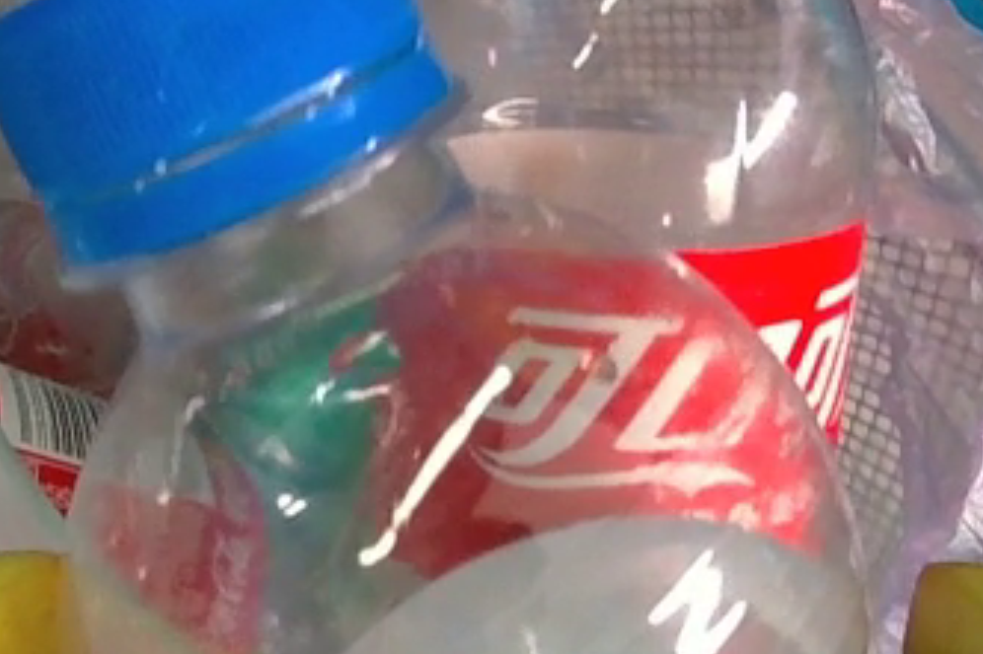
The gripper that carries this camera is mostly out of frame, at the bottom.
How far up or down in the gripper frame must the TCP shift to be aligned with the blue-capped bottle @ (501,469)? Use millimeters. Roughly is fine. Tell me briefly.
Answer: Moving 21 mm up aligns it.
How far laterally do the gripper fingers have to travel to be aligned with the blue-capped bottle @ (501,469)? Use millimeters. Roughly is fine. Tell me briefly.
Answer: Maybe 1 mm right.
